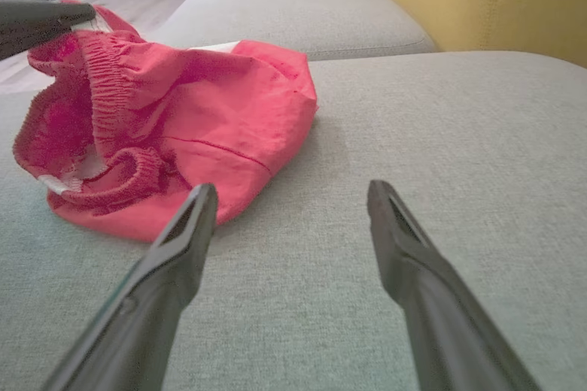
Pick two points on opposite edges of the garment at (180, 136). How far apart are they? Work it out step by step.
True size ≈ 17.0 cm
Edge pixels: (31, 104), (288, 160)
Size in the image = √((288 - 31)² + (160 - 104)²) = 263 px
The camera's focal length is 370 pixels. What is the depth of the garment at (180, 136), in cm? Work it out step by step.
Distance from the camera = focal length × true size / size in the image = 370 × 17.0 / 263 = 23.9 cm
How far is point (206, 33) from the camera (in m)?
0.674
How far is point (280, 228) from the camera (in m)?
0.221
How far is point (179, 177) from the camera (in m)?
0.242
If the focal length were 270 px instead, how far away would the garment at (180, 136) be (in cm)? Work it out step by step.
Distance from the camera = focal length × true size / size in the image = 270 × 17.0 / 263 = 17.5 cm
